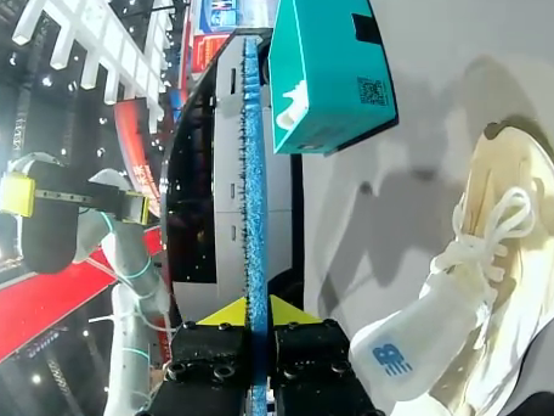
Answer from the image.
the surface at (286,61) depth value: 642 millimetres.
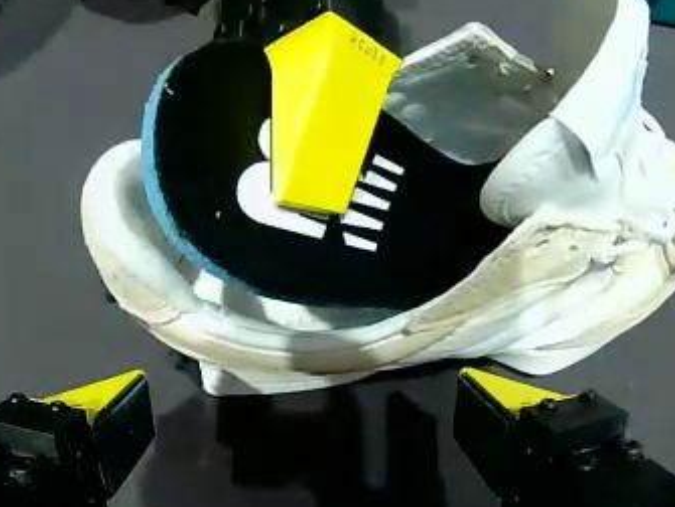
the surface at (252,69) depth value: 84 millimetres.
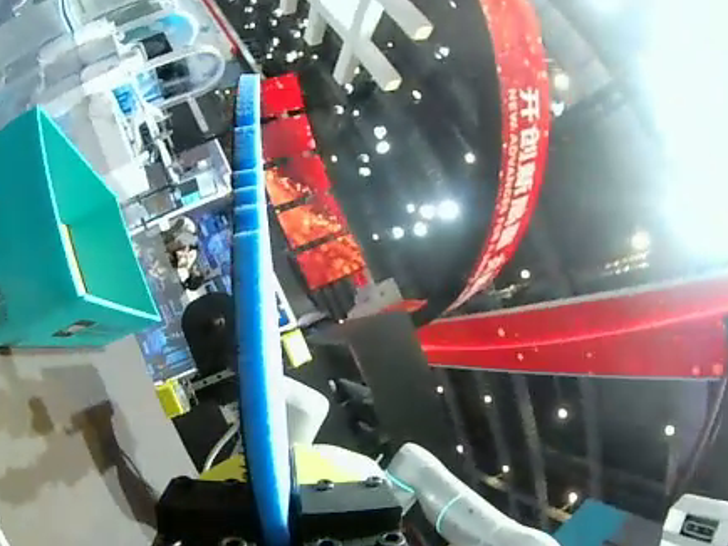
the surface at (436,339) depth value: 5637 millimetres.
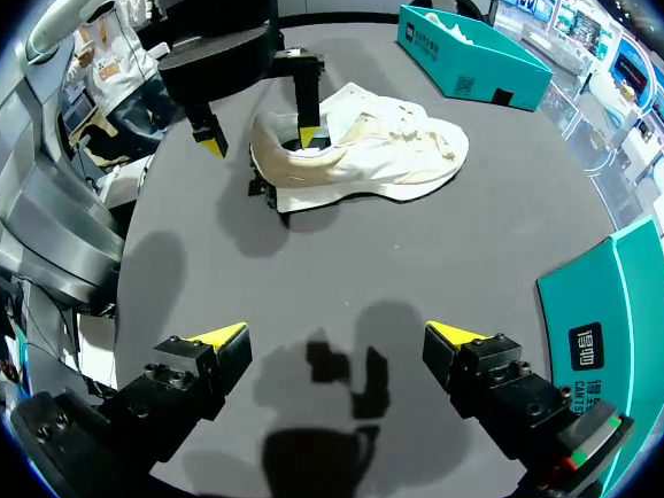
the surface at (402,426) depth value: 198 millimetres.
